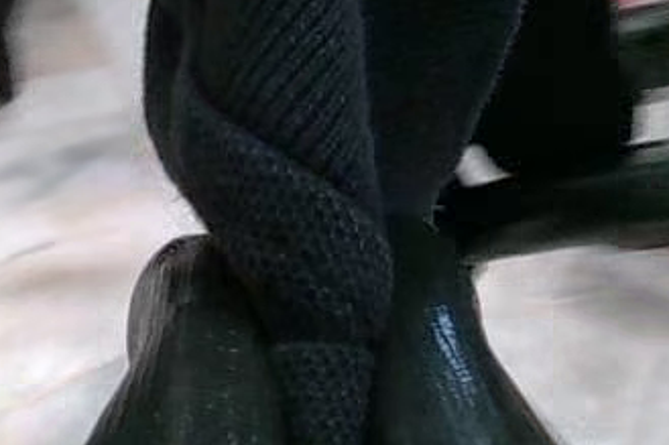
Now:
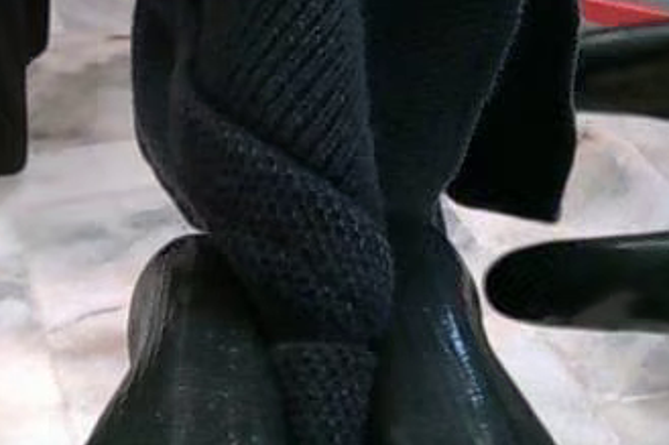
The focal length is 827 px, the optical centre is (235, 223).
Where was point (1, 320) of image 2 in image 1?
out of view
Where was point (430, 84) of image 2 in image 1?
on the gripper
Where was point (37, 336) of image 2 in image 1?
out of view
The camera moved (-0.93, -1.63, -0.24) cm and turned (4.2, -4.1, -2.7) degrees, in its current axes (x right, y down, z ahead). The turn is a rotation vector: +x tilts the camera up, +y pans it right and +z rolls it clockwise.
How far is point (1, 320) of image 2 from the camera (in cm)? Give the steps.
In image 1: out of view, so can't triangulate
Depth ≈ 110.1 cm
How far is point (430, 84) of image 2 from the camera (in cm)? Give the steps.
In image 1: it moves with the camera, so can't triangulate
Depth ≈ 8.4 cm
